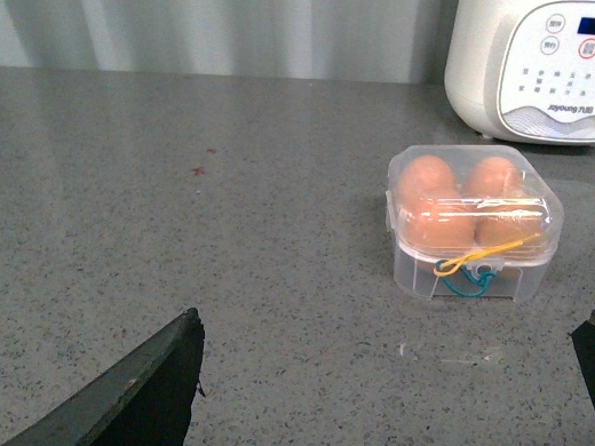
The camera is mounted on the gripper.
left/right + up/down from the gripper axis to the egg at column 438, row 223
Right by 43 mm; down by 58 mm.

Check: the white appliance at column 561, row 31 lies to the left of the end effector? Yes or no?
No.

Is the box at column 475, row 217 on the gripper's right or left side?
Right.

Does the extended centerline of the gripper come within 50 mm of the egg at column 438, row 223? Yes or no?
No.

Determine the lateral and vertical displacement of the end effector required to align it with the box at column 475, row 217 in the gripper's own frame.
Right by 65 mm; down by 56 mm.

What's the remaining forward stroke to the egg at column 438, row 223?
151 mm.

